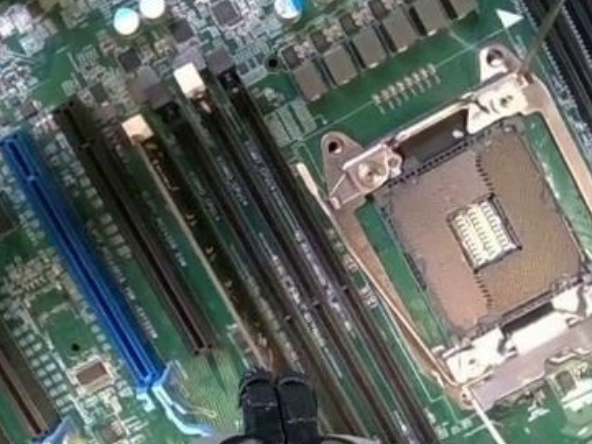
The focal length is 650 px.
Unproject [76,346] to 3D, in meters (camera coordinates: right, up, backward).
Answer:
(-0.073, -0.042, -0.211)

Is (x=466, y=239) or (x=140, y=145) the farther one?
(x=466, y=239)

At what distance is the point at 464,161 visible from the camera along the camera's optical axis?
0.210m

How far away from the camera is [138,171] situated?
0.675 feet

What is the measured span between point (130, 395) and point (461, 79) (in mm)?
149

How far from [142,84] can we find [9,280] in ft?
0.260

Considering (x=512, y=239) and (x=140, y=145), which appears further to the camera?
(x=512, y=239)

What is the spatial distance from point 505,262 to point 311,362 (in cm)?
7.0

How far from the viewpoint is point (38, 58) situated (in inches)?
7.83

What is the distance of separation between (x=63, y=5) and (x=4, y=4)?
0.019 meters

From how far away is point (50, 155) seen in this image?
7.99 inches

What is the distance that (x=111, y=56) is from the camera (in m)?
0.201

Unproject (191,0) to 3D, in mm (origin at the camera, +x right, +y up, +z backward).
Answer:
(-33, 70, -200)

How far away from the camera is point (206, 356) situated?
0.215 meters

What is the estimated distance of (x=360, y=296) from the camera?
0.702 feet

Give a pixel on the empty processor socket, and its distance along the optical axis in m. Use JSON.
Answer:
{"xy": [484, 226], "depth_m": 0.215}

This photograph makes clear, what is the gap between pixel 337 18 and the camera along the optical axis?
0.204 metres
